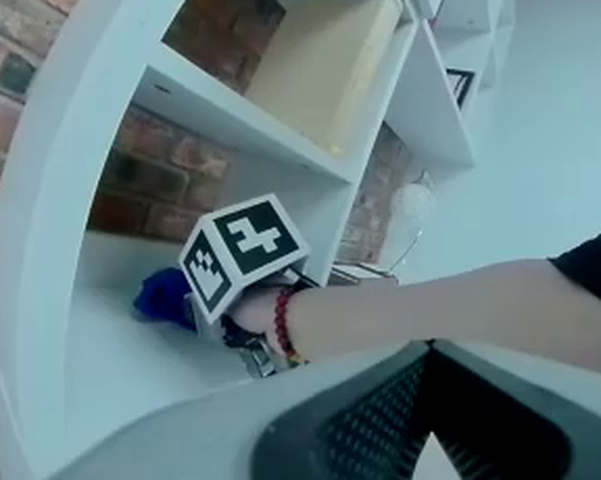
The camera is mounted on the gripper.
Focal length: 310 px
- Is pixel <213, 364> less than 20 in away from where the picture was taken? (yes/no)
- yes
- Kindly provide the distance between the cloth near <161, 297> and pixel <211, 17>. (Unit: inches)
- 17.0 in
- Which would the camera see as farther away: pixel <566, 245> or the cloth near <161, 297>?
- pixel <566, 245>
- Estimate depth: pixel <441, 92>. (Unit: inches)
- 21.9 in
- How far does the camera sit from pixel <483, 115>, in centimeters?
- 91.9 cm
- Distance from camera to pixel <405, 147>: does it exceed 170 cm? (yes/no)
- no
